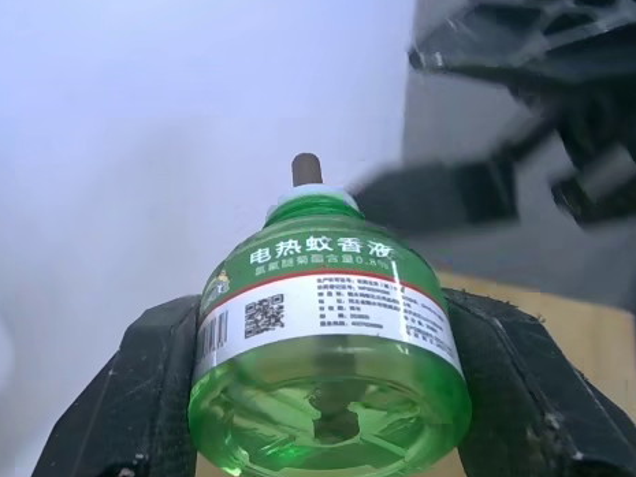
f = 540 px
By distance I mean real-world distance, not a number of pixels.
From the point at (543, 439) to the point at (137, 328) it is 5 centimetres.
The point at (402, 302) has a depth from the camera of 8 centimetres.
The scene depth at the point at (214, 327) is 8 centimetres.
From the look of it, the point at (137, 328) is 8 centimetres from the camera.
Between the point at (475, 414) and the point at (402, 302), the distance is 2 centimetres.
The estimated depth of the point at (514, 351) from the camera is 7 centimetres.
